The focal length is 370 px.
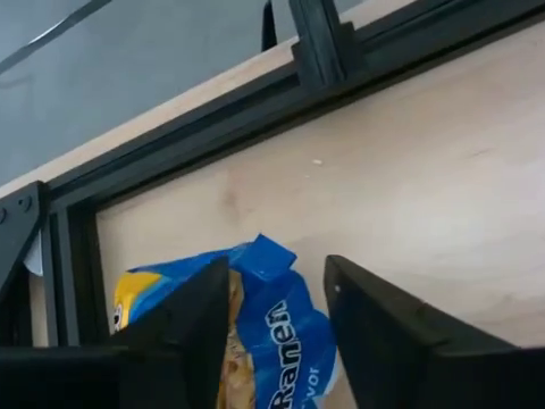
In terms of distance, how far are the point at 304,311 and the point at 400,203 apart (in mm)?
70

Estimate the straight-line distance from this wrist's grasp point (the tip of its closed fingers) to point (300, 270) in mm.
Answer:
48

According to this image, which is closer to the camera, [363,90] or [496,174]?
[496,174]

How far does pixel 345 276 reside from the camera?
0.297ft

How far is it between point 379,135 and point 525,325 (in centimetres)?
8.5

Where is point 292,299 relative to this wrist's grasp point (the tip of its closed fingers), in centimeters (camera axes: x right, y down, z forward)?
(0.2, 0.6, -0.9)

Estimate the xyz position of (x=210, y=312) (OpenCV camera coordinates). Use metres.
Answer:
(-0.013, 0.022, 0.074)

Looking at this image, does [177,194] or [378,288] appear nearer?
[378,288]

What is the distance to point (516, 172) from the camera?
138mm

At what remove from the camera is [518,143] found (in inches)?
5.49

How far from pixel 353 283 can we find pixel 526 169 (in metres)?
0.094

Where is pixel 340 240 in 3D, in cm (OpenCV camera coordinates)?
(2.8, 1.5, 15.3)

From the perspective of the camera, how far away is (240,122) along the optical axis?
0.163 m

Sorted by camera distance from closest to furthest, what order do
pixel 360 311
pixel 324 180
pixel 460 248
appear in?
pixel 360 311, pixel 460 248, pixel 324 180

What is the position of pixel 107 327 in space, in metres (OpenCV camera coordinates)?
(-0.083, 0.062, 0.179)

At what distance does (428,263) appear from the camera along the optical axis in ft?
0.462

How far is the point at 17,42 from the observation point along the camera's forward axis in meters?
1.589

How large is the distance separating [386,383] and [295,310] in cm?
3.3

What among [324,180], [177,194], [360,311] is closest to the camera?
[360,311]

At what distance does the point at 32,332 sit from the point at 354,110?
0.203 m

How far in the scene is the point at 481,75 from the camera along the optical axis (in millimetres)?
149

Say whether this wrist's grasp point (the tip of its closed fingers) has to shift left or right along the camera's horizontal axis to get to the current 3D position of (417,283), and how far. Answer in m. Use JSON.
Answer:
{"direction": "right", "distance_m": 0.051}

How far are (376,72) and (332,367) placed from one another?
114 mm

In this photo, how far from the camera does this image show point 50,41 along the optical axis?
58.75 inches

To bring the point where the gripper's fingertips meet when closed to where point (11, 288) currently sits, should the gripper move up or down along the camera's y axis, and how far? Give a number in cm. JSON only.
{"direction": "down", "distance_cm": 2.6}

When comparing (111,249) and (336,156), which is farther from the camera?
(111,249)

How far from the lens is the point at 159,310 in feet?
0.227
